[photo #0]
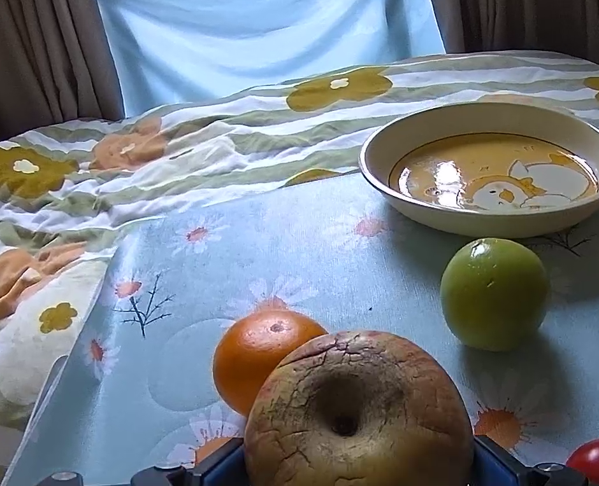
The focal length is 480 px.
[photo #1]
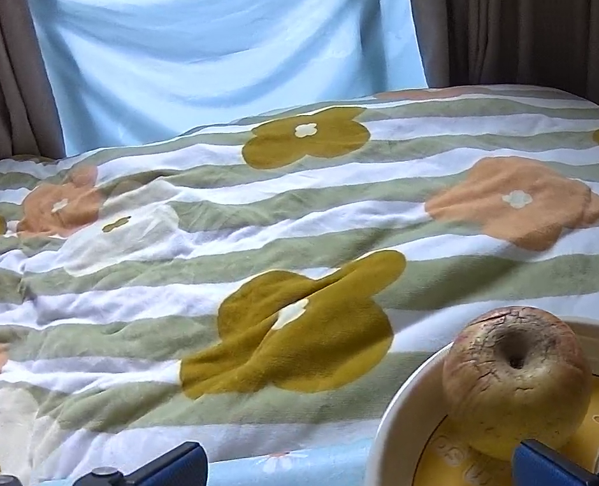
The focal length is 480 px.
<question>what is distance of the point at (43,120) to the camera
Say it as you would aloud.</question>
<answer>one hundred thirty centimetres</answer>
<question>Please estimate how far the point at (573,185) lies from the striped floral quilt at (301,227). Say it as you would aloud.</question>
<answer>forty-six centimetres</answer>
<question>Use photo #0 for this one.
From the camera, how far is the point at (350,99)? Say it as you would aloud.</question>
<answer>one hundred nine centimetres</answer>
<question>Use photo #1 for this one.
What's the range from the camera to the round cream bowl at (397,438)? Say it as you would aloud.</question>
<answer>twenty centimetres</answer>
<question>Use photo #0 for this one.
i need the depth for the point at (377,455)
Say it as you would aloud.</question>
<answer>eleven centimetres</answer>
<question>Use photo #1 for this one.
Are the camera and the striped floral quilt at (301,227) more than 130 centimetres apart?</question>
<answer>nope</answer>
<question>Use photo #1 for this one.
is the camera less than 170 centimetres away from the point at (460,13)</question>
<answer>yep</answer>
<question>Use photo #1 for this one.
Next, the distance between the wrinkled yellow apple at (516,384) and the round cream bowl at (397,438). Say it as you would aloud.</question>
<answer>six centimetres</answer>
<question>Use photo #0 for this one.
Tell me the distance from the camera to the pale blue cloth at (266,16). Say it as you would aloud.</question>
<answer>one hundred fifty centimetres</answer>
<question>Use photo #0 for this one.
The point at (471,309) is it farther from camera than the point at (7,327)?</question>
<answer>nope</answer>
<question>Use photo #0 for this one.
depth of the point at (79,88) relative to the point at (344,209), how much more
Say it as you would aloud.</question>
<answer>one hundred twelve centimetres</answer>
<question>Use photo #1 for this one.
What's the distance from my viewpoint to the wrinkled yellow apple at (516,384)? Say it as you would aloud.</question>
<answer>seventeen centimetres</answer>
